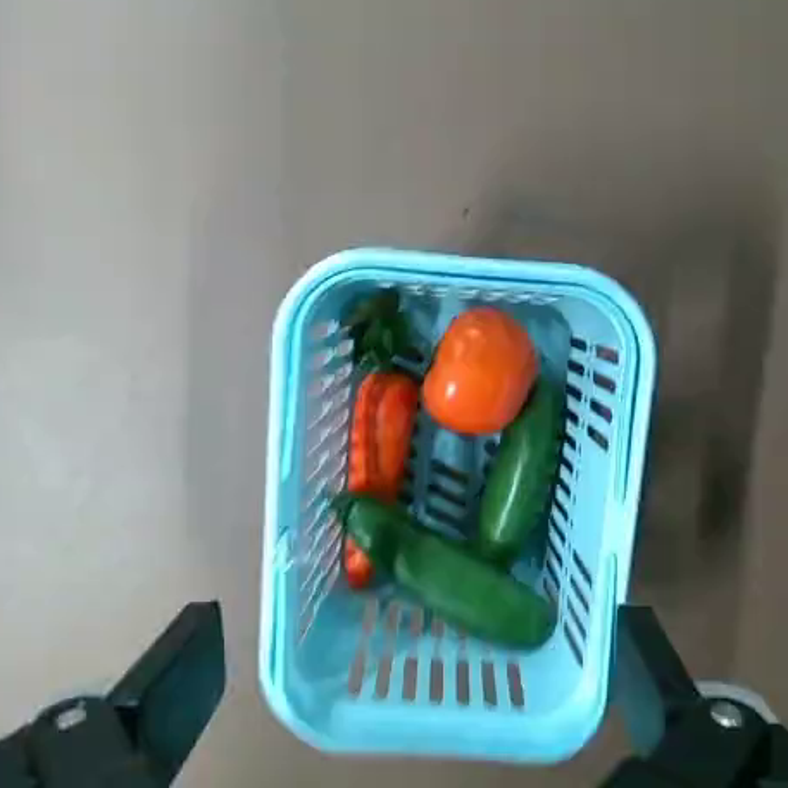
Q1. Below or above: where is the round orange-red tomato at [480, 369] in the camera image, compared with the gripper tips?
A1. above

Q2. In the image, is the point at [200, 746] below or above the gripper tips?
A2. below

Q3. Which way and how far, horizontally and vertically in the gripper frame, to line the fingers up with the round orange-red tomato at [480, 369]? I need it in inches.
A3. right 0.8 / up 1.1

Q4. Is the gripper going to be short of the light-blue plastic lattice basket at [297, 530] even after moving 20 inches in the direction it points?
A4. no

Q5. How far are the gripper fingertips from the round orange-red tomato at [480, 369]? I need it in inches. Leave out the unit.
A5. 10.6

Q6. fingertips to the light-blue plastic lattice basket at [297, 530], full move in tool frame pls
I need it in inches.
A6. left 3.3 / down 2.2 / forward 8.5

